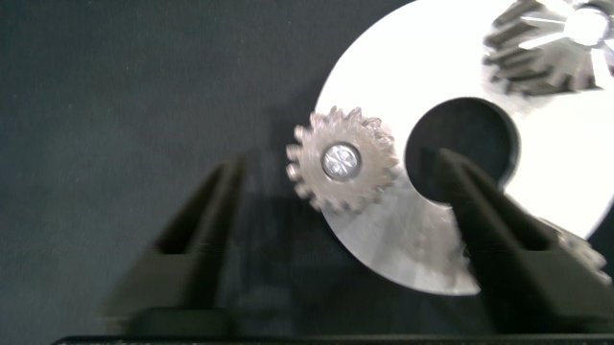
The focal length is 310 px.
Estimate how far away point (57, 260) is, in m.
0.180
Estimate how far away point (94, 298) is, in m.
0.181
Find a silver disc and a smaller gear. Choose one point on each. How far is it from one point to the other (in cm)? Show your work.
Silver disc: at (576, 172), depth ≈ 13.6 cm
Smaller gear: at (342, 160), depth ≈ 11.8 cm
Gap across the image ≈ 10.4 cm
Depth gap = 13.6 − 11.8 = 1.8 cm
Distance = √(gap across the image² + depth gap²) = √(10.4² + 1.8²) = 10.6 cm
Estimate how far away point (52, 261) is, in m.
0.180
